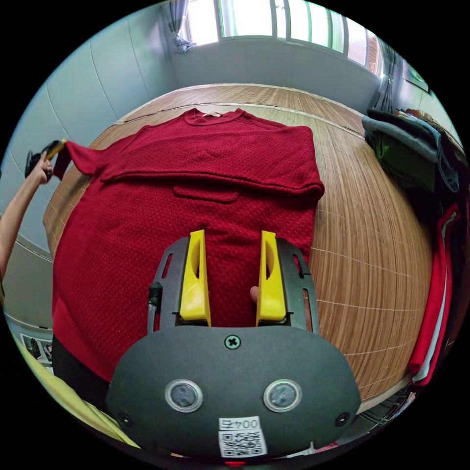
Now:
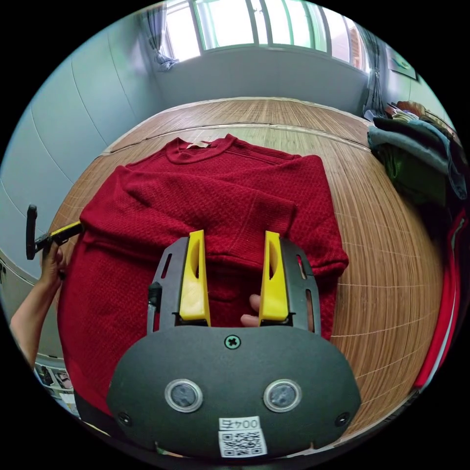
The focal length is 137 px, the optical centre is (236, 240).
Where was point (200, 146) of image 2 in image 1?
[214, 116]
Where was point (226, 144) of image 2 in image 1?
[236, 115]
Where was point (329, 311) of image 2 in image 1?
[311, 220]
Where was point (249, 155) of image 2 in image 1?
[254, 123]
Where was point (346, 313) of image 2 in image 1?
[329, 232]
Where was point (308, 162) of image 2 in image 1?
[300, 129]
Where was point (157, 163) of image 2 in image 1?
[175, 125]
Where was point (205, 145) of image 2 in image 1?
[218, 115]
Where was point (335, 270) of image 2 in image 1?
[314, 191]
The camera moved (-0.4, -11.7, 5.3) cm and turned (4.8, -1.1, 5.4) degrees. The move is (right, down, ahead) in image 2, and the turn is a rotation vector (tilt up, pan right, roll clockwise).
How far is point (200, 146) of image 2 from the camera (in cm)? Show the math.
In image 1: (214, 116)
Lens distortion: too large to triangulate
Depth ~ 34.2 cm
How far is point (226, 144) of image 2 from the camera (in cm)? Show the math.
In image 1: (236, 115)
Lens distortion: too large to triangulate
Depth ~ 32.0 cm
